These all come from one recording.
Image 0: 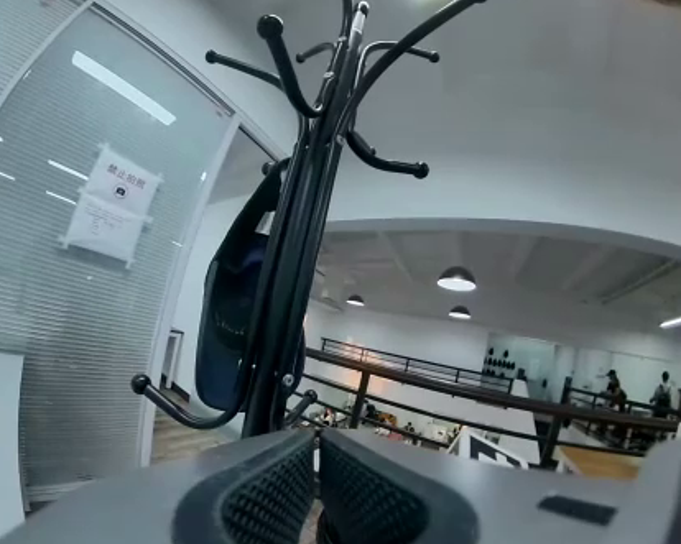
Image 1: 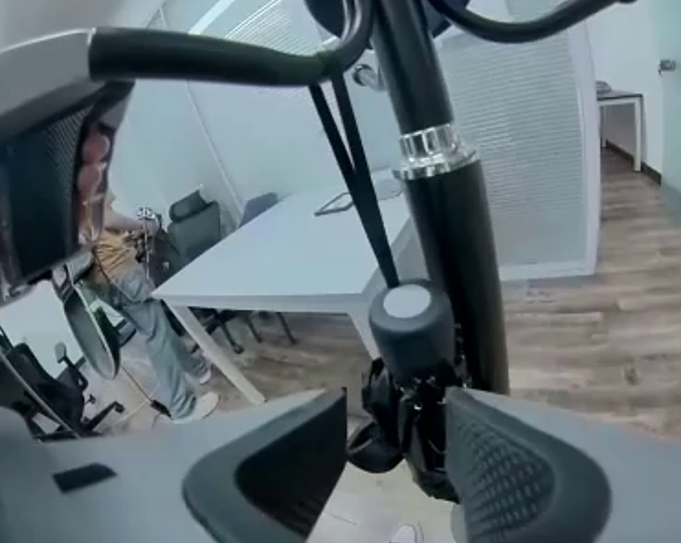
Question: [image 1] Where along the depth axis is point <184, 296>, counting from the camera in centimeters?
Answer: 91

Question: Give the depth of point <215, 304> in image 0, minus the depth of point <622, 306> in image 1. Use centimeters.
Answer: -64

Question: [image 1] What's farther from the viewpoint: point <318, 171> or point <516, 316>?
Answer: point <318, 171>

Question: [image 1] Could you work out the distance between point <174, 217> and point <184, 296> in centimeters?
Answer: 152

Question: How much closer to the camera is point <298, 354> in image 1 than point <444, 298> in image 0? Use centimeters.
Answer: 245

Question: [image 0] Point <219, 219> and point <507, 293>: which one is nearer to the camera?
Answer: point <219, 219>

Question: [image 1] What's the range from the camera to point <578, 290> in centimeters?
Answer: 107

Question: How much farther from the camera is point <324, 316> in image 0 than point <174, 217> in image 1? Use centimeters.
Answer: 266

